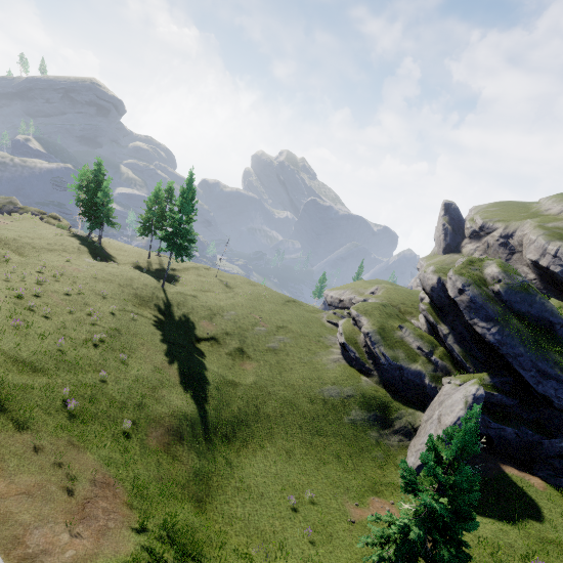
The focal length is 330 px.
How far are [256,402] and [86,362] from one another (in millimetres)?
14602

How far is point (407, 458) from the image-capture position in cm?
2725

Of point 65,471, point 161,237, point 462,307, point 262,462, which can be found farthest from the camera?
point 161,237

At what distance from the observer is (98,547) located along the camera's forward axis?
11549mm

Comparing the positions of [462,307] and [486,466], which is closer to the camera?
[486,466]

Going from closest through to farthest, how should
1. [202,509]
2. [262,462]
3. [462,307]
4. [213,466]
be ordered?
[202,509] < [213,466] < [262,462] < [462,307]

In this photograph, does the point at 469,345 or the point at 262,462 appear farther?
the point at 469,345

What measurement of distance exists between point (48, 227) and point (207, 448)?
2075 inches

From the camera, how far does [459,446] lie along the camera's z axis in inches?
513

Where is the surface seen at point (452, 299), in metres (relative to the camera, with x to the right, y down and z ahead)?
(17.53, 1.93, 34.15)

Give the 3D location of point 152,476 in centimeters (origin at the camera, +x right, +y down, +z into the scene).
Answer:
(-730, 1098, 1772)

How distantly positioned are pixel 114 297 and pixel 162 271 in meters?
19.5

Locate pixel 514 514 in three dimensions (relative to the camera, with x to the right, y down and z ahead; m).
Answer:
(15.63, 15.72, 21.88)

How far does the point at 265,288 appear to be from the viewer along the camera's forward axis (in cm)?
5999

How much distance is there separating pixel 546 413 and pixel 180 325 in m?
36.0

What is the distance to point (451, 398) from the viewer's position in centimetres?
2711

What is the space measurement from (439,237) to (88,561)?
7371cm

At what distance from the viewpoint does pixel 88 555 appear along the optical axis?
11.0 metres

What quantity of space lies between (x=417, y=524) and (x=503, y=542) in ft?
40.1

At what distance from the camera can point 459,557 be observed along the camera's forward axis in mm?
12835

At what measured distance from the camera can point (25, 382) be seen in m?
17.1

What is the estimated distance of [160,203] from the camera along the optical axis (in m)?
54.0
